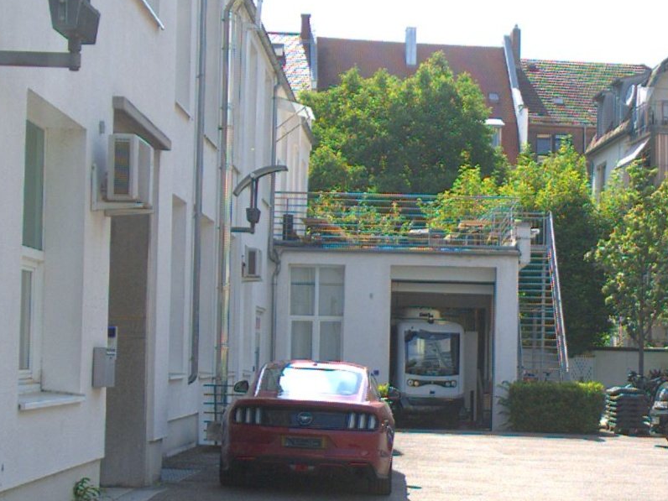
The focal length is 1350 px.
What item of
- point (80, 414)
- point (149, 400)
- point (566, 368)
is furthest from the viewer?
point (566, 368)

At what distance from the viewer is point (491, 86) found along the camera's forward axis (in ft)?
258

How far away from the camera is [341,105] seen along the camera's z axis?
66517mm

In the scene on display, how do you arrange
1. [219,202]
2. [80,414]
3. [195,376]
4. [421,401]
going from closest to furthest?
[80,414]
[195,376]
[219,202]
[421,401]

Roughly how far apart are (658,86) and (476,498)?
159 feet

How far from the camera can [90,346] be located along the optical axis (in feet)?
37.6

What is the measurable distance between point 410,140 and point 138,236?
4794cm

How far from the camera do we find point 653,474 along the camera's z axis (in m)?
18.2

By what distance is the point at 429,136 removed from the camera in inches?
2437

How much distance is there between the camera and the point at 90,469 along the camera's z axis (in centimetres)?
1166

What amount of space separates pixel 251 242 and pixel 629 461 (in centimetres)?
1013

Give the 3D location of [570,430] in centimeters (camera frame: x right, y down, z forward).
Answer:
(511, 371, 2897)

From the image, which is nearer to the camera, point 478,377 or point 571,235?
point 478,377

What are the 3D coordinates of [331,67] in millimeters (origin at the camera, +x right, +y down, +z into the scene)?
(-132, -9991, 78752)

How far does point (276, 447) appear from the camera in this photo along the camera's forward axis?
14139 millimetres

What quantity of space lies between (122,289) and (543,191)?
99.7 feet

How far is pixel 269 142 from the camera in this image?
31301mm

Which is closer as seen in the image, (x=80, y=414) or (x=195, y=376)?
(x=80, y=414)

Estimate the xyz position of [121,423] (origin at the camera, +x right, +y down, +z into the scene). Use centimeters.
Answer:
(-223, 174, 1439)

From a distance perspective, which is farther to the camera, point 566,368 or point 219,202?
point 566,368

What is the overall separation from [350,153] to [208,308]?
1579 inches

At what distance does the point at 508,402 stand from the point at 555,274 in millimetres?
8029

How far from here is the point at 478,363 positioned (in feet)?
117
